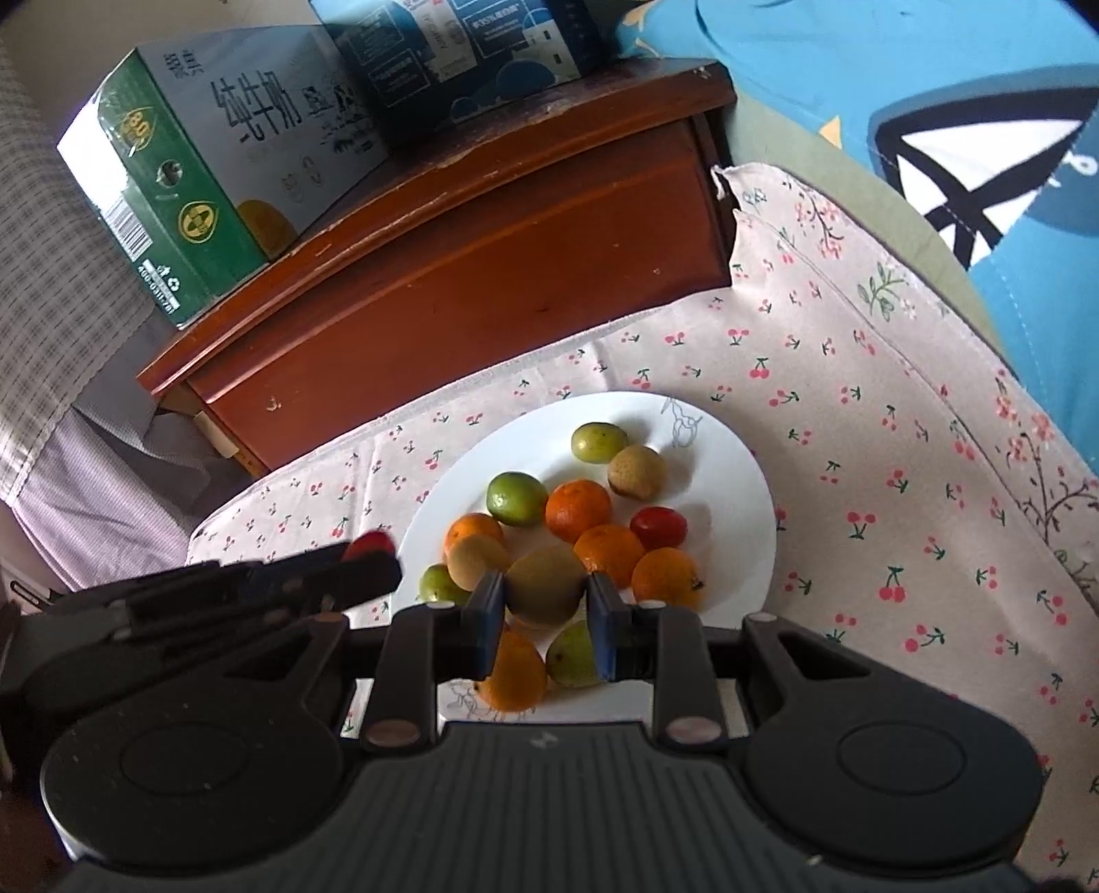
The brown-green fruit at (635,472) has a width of 0.03 m.
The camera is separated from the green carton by 0.23 m.
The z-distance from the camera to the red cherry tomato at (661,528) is 0.23 m.
